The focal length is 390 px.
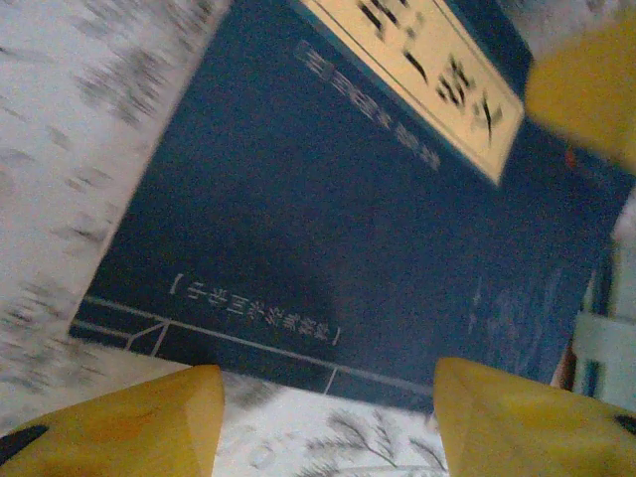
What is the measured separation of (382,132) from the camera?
11.0 cm

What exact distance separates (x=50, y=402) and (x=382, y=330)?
0.282 feet

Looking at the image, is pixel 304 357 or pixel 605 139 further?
pixel 304 357

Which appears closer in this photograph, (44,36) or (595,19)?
(44,36)

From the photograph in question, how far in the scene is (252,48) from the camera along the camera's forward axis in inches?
3.64

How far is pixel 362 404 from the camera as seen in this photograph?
0.128 m

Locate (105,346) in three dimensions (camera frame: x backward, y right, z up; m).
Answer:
(-0.086, -0.048, -0.024)

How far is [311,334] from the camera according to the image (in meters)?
0.110

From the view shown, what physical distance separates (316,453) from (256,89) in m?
0.107

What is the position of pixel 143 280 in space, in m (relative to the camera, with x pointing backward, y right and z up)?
(-0.089, -0.041, -0.010)

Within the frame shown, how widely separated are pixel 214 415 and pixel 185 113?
70 mm

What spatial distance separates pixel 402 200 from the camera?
117 mm

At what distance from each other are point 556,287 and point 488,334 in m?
0.046

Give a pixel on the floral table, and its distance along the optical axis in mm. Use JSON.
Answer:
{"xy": [60, 119], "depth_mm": 80}

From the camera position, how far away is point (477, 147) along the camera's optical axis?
0.130 meters

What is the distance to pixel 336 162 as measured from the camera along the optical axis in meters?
0.105

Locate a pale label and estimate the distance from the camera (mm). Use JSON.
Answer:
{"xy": [418, 70], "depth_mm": 111}

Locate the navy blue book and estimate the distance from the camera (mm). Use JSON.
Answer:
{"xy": [328, 219], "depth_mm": 106}

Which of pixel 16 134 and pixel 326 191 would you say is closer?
pixel 16 134

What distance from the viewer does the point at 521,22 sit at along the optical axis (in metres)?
0.161
